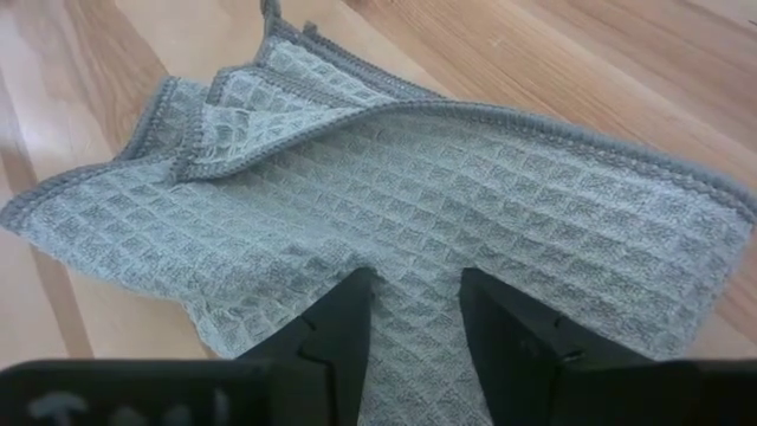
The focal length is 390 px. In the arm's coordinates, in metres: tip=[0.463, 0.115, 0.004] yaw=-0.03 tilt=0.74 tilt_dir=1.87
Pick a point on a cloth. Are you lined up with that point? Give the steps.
Cloth: at (414, 320)
Spot straight below the gripper: (421, 283)
Offset right in the picture ≈ -0.003 m
Offset up in the picture ≈ -0.011 m
Picture right, in the arm's axes = (cos(yaw), sin(yaw)) = (cos(-0.03), sin(-0.03)) = (1.000, -0.030)
Picture up, in the arm's axes = (-sin(yaw), cos(yaw)) = (0.030, 1.000)
Move = offset right * picture right + offset up * picture up = -0.003 * (1.000, -0.030) + (-0.011) * (0.030, 1.000) = (-0.003, -0.011) m
Target = tip + move = (0.463, 0.115) + (-0.003, -0.011) = (0.460, 0.104) m
Distance to move = sqrt((-0.003)^2 + (-0.011)^2) = 0.011 m
Lined up (within 0.02 m)? 0.011 < 0.02, so yes
